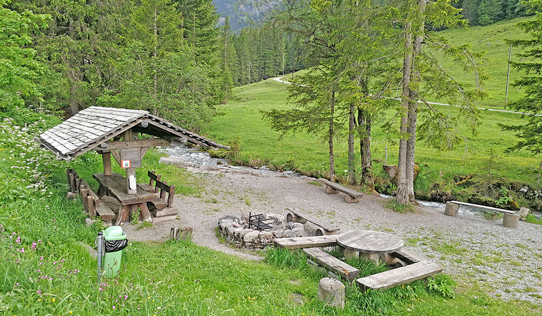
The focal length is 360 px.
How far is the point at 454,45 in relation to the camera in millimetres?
12430

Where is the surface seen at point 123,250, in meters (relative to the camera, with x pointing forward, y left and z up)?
(6.45, 2.68, -1.67)

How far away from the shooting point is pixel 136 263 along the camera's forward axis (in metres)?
7.09

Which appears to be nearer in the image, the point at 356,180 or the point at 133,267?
the point at 133,267

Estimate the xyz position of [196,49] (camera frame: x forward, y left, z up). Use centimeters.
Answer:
(2716, 571, 827)

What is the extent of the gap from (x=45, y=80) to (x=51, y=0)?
534 centimetres

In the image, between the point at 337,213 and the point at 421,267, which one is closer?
the point at 421,267

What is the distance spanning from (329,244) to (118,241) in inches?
194

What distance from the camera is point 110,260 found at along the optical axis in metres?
6.20

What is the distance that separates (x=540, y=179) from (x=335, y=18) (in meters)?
12.1

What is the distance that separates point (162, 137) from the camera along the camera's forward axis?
1105 cm

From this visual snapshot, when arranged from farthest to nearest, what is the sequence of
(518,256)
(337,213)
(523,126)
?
1. (523,126)
2. (337,213)
3. (518,256)

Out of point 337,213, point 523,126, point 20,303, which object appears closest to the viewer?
point 20,303

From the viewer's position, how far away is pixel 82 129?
11.1 meters

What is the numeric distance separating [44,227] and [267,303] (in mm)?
5010

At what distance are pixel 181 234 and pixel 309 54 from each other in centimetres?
1093

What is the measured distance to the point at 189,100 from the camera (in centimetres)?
2303

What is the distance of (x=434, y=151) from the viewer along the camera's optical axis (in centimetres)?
2419

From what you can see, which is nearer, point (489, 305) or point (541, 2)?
point (489, 305)

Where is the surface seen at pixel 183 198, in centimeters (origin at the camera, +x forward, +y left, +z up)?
(1443, 353, -164)

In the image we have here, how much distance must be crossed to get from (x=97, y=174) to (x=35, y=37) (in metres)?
15.1

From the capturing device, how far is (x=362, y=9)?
1419cm

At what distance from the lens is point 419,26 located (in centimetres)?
1241
